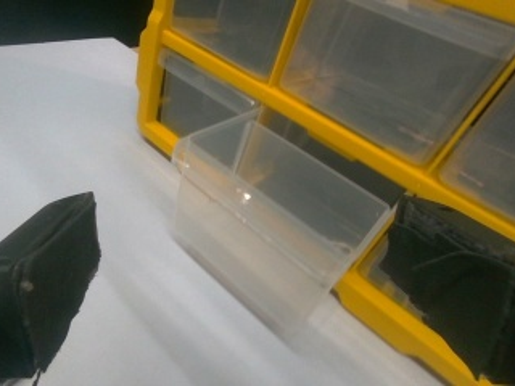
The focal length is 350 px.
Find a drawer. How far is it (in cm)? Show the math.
Location: (277, 217)
Opposite edges: (177, 144), (341, 276)
Apparent size = √((341 - 177)² + (276 - 144)²) = 211 px
Real size ≈ 11.5 cm
Distance from the camera = focal length · real size / apparent size = 350 · 11.5 / 211 = 19.1 cm
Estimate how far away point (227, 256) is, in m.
0.231
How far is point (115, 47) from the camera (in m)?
0.568
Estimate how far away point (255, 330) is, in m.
0.241
